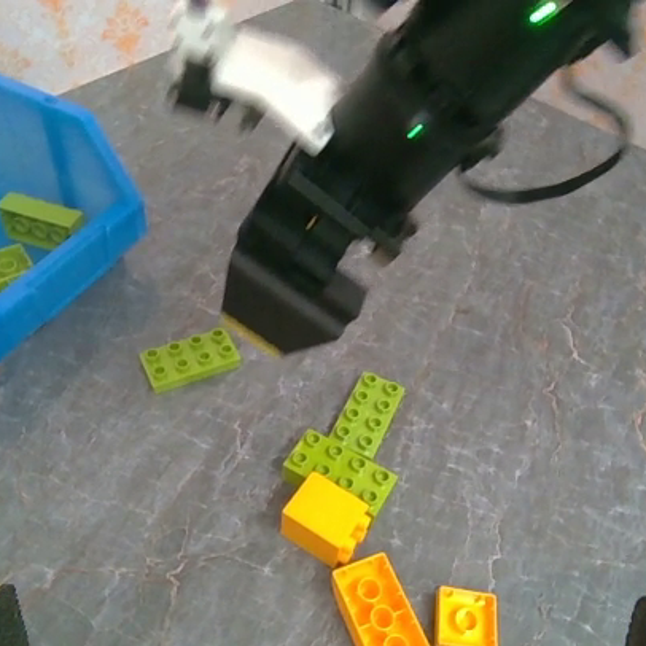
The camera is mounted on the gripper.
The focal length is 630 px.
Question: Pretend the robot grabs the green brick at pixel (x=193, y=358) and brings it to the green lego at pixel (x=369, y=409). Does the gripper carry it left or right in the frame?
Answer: Right

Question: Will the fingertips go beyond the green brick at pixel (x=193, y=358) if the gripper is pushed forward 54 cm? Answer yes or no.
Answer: Yes

